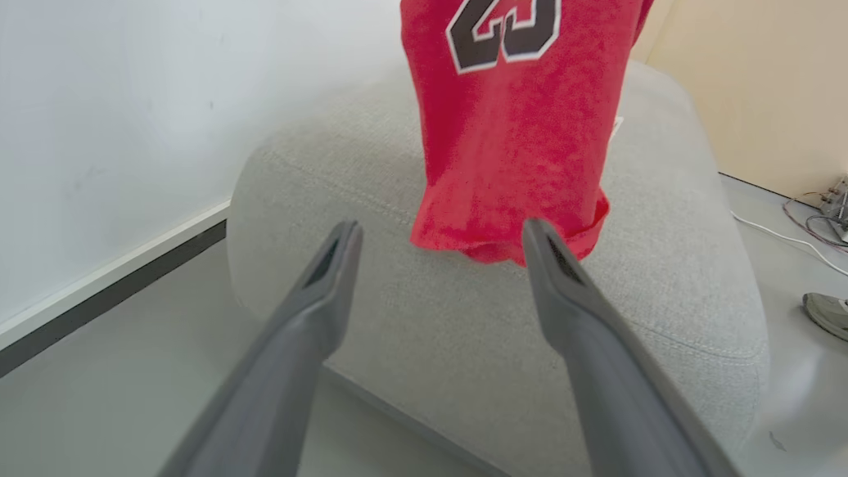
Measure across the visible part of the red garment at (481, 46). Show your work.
Real size: about 13.6 cm
Edges: (403, 25), (621, 84)
Size in the image = sqrt((621 - 403)^2 + (84 - 25)^2) = 226 px
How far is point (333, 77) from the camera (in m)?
0.830
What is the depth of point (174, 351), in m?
0.534
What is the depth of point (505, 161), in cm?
24.1
